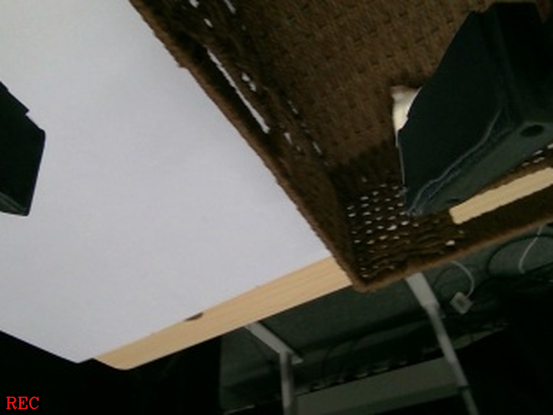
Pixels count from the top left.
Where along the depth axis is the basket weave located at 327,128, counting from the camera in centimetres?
about 34.8 cm
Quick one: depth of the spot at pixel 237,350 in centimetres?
about 194.3 cm
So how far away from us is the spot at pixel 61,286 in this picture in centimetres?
about 49.1 cm
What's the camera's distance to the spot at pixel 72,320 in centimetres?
about 54.8 cm
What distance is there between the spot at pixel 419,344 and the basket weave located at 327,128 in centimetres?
about 192.0 cm
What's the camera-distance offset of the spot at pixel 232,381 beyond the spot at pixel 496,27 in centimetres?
about 213.0 cm
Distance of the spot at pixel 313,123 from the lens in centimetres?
about 34.4 cm
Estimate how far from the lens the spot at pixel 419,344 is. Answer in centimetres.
about 197.0 cm
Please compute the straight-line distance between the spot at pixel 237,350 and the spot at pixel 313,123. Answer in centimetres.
about 181.3 cm
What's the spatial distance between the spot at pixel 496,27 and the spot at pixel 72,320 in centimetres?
about 63.0 cm
